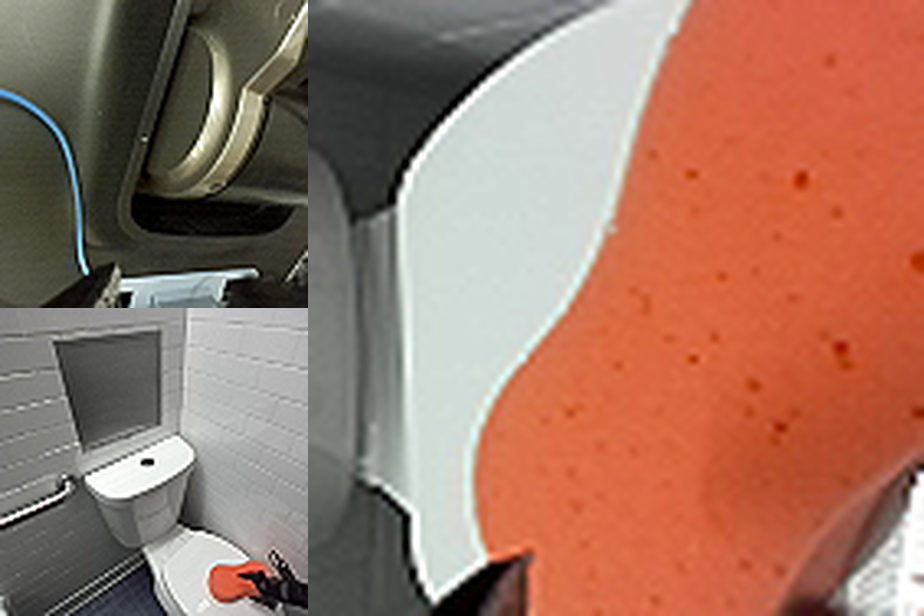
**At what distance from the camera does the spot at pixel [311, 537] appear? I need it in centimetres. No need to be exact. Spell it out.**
Forty-nine centimetres.

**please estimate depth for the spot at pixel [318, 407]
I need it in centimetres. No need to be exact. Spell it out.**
Forty-five centimetres.

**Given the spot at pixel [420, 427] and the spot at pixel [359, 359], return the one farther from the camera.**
The spot at pixel [359, 359].

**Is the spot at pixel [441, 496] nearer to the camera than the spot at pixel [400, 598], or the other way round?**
The spot at pixel [441, 496].

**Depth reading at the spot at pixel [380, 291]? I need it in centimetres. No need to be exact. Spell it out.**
Forty-seven centimetres.

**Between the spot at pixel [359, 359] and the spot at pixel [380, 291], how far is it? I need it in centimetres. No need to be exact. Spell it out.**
Six centimetres.

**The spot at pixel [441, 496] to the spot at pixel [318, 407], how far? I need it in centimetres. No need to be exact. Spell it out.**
Fifteen centimetres.

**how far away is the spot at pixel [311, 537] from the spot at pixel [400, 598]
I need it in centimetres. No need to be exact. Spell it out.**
Thirty centimetres.

